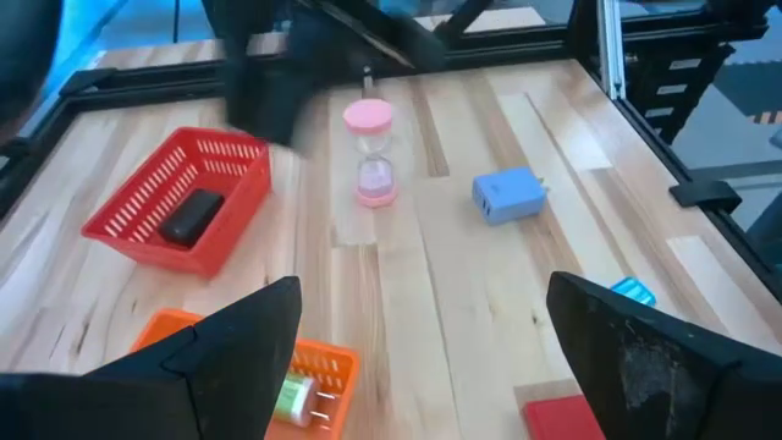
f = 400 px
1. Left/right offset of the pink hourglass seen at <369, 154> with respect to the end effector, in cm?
From here, 3.4 centimeters left.
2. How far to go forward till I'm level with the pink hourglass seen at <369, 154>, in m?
0.282 meters in the pointing direction.
